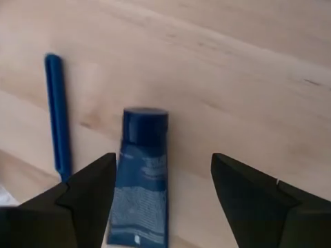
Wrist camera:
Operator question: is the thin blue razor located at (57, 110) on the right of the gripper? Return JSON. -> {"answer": false}
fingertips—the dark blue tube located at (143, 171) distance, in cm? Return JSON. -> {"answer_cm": 3.0}
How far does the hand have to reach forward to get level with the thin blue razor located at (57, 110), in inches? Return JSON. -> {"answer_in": 2.3}
